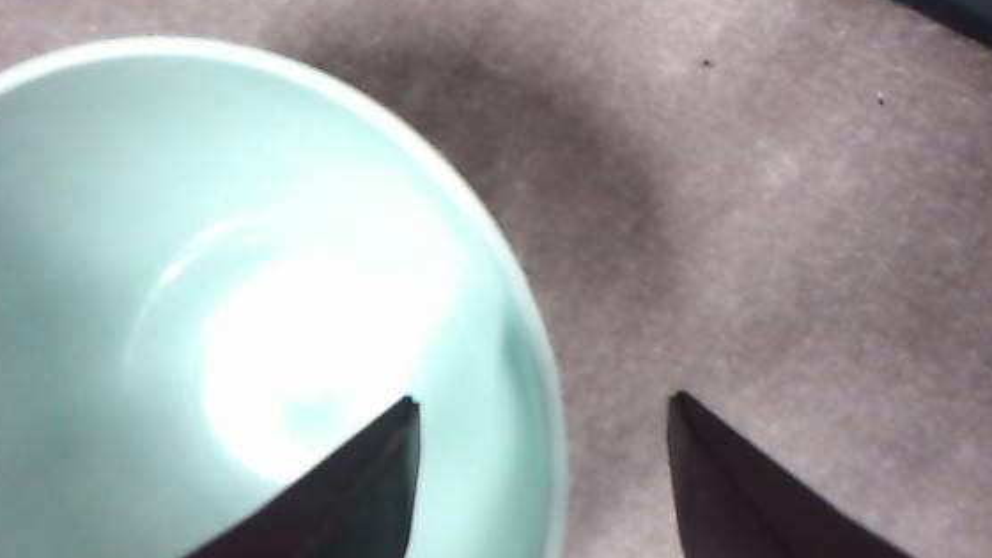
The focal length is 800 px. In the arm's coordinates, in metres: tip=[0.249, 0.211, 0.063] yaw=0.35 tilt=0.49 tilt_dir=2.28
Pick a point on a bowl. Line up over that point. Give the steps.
Bowl: pixel (225, 339)
Where the gripper would land: (546, 421)
Gap right in the image ~ -0.072 m
Gap up in the image ~ 0.009 m
Image right, in the arm's axes = (cos(yaw), sin(yaw)) = (cos(0.35), sin(0.35)) = (0.939, 0.343)
Image up, in the arm's axes = (-sin(yaw), cos(yaw)) = (-0.343, 0.939)
Move = gap right * image right + gap up * image up = -0.072 * (0.939, 0.343) + 0.009 * (-0.343, 0.939) = (-0.071, -0.016) m
Goal = tip + move = (0.249, 0.211) + (-0.071, -0.016) = (0.178, 0.195) m
Length of the move = sqrt((-0.071)**2 + (-0.016)**2) = 0.073 m
Already lined up (within 0.02 m)? 0.073 >= 0.02, so no
